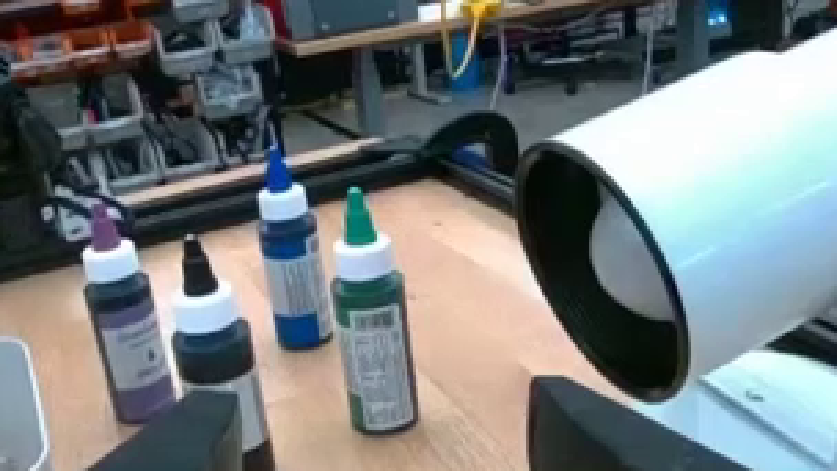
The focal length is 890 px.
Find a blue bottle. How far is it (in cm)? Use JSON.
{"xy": [287, 221], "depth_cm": 51.1}
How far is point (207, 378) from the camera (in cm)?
38.9
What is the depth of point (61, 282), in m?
0.705
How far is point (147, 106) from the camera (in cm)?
250.0
